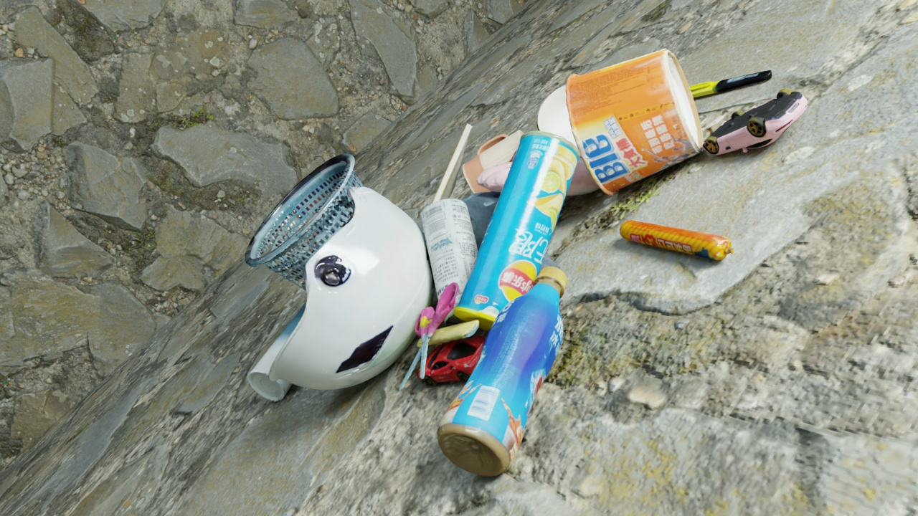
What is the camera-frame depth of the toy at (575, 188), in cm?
84.4
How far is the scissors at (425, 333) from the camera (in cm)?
69.0
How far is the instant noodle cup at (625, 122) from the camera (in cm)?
74.8
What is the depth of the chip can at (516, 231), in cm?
69.4
